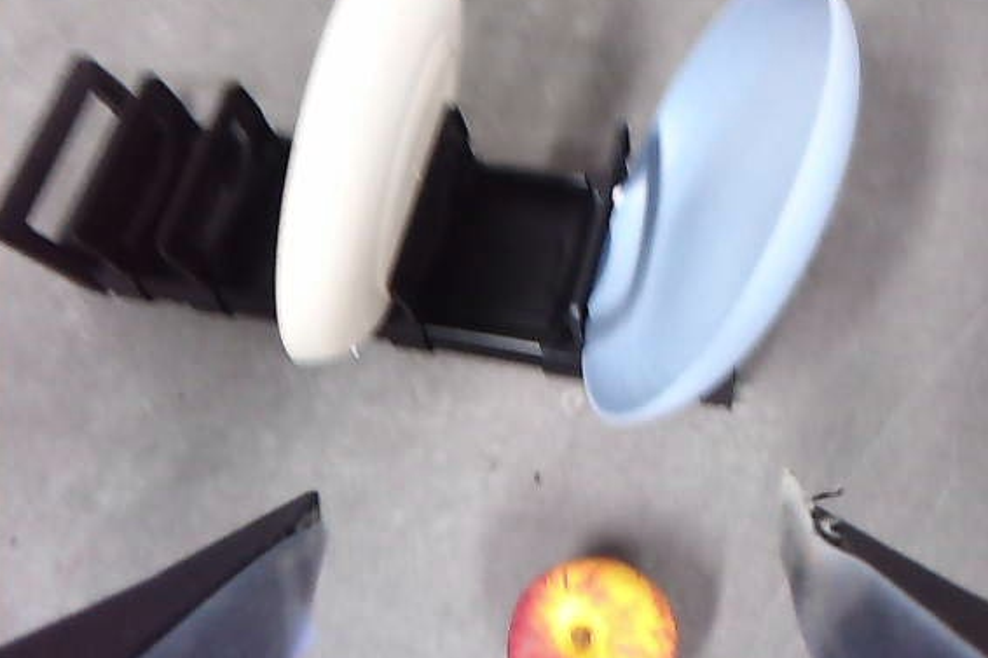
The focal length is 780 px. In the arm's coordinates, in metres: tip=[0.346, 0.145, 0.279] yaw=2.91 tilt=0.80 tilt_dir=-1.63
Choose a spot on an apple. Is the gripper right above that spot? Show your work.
Apple: pixel (592, 639)
Spot straight below the gripper: (636, 624)
Gap right in the image: about -0.018 m
Gap up in the image: about -0.005 m
Image right, in the arm's axes = (cos(yaw), sin(yaw)) = (cos(2.91), sin(2.91)) = (-0.973, 0.230)
Image up, in the arm's axes = (-sin(yaw), cos(yaw)) = (-0.230, -0.973)
Move = gap right * image right + gap up * image up = -0.018 * (-0.973, 0.230) + (-0.005) * (-0.230, -0.973) = (0.019, 0.001) m
New position = tip + move = (0.346, 0.145) + (0.019, 0.001) = (0.365, 0.146) m
Length of the move = sqrt(0.019^2 + 0.001^2) = 0.019 m
Lined up (within 0.02 m)? 0.019 < 0.02, so yes
